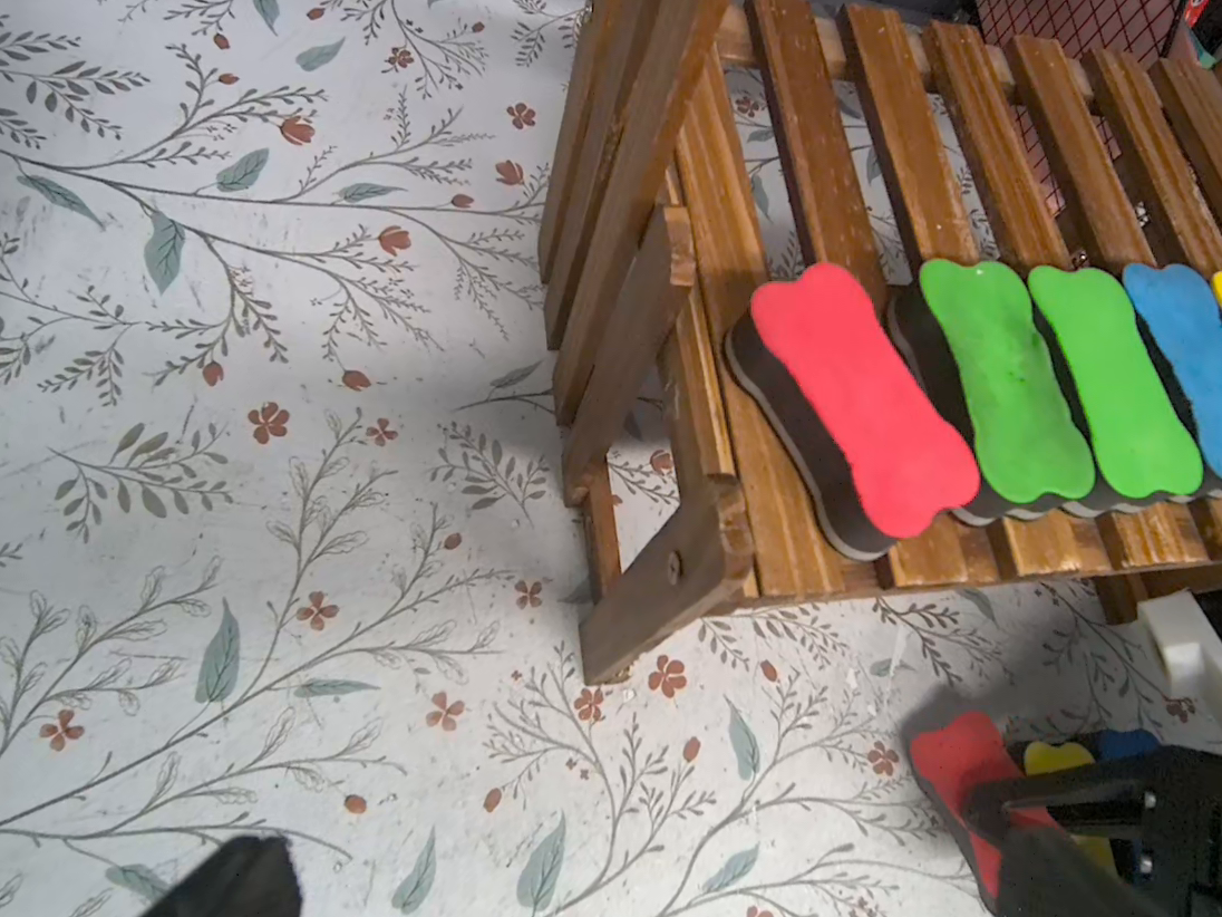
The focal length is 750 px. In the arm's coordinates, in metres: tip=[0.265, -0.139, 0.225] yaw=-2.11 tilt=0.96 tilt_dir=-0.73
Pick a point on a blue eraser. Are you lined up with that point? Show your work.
Blue eraser: at (1174, 299)
Spot straight below the gripper: (486, 856)
Offset right in the picture ≈ 0.192 m
Offset up in the picture ≈ 0.150 m
Picture right, in the arm's axes = (cos(yaw), sin(yaw)) = (cos(-2.11), sin(-2.11)) = (-0.513, -0.858)
Picture up, in the arm's axes = (-sin(yaw), cos(yaw)) = (0.858, -0.513)
Move = offset right × picture right + offset up × picture up = 0.192 × (-0.513, -0.858) + 0.150 × (0.858, -0.513) = (0.030, -0.242) m
Target = tip + move = (0.265, -0.139) + (0.030, -0.242) = (0.295, -0.381) m
Length of the move = √(0.030² + (-0.242)²) = 0.244 m
Lined up (within 0.02 m)? 0.244 ≥ 0.02, so no
